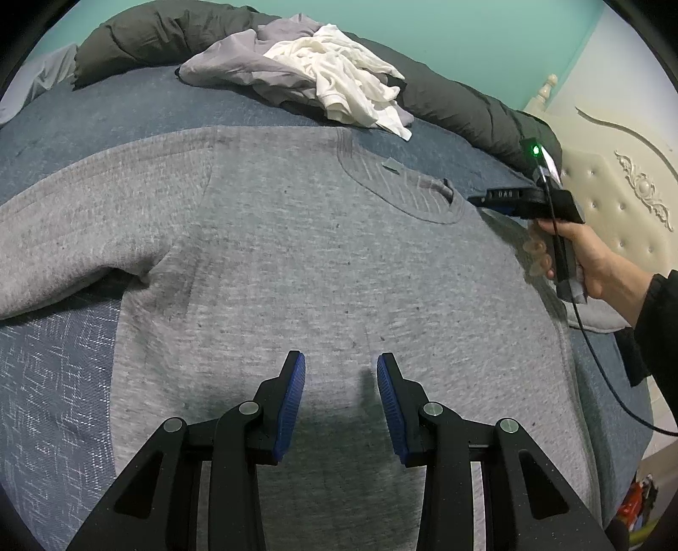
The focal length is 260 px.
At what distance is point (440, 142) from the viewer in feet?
1.784

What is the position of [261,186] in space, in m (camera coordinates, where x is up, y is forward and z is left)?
(0.084, 0.197, 0.065)

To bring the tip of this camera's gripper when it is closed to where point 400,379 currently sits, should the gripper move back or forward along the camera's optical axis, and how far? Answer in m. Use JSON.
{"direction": "back", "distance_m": 0.031}

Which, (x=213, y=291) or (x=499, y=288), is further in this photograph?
(x=499, y=288)

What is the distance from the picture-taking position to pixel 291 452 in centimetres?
11.0

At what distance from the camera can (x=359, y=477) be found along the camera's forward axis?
11.1 centimetres

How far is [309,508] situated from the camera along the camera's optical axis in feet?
0.308

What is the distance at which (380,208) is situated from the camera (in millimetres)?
246

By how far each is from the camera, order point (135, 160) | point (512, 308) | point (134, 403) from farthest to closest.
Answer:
point (512, 308) → point (135, 160) → point (134, 403)

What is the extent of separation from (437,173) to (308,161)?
0.857ft

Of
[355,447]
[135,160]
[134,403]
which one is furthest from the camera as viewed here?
[135,160]

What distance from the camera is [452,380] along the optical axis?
163 mm

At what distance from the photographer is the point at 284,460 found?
0.350 ft

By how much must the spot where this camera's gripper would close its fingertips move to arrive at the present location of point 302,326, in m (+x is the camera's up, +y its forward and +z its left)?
(0.013, 0.019, 0.022)

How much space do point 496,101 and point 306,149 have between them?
3.029ft

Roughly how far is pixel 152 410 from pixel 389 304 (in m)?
0.160

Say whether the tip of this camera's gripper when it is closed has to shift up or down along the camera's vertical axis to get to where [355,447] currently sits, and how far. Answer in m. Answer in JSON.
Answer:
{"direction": "down", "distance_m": 0.049}

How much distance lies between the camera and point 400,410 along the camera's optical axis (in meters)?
0.081

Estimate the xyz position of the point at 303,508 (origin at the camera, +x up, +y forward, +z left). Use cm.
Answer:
(-10.7, 9.3, 1.8)

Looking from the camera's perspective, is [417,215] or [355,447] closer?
[355,447]

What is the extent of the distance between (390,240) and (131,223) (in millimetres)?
203

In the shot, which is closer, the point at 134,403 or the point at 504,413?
the point at 134,403

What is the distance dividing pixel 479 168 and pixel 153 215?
2.243ft

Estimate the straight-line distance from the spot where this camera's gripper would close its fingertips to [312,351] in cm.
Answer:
2.0

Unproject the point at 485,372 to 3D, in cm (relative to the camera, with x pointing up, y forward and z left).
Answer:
(-6.6, 17.7, -11.5)

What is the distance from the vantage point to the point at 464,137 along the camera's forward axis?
2.201 ft

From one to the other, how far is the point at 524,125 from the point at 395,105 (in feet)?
1.841
